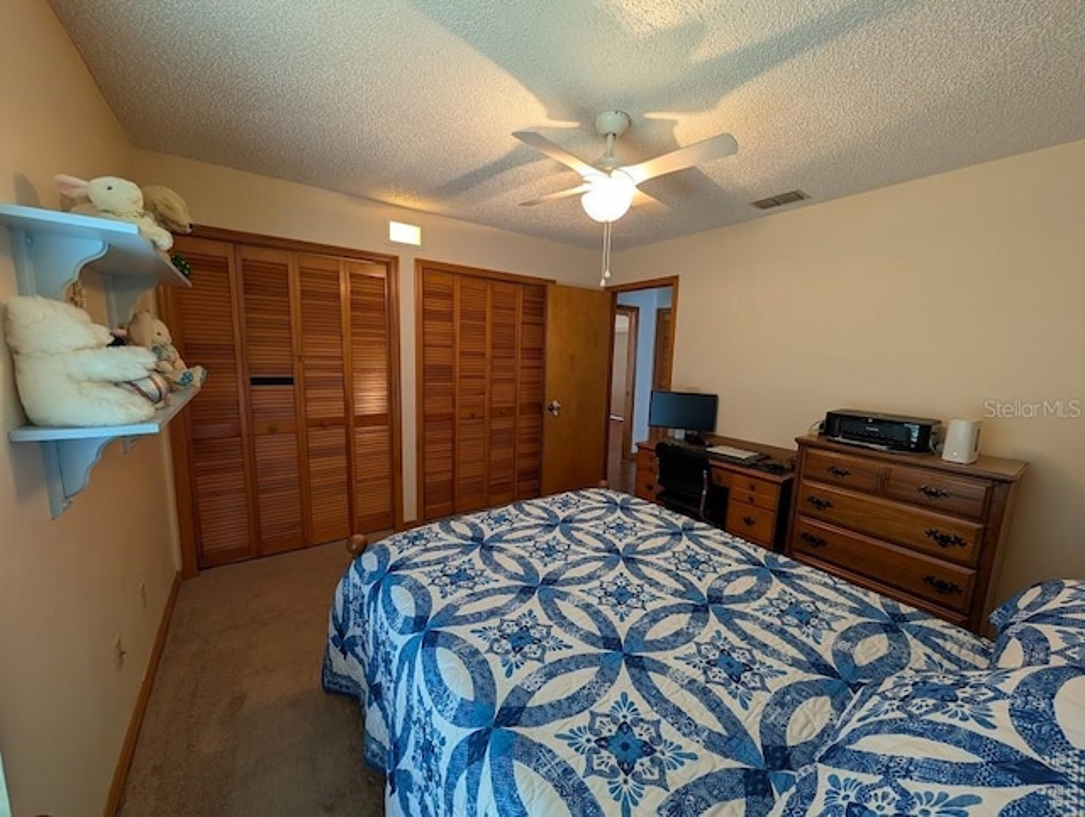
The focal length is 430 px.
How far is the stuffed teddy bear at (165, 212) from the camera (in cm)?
158.2
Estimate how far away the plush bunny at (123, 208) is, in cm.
117.6
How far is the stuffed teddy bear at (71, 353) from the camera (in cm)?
95.5
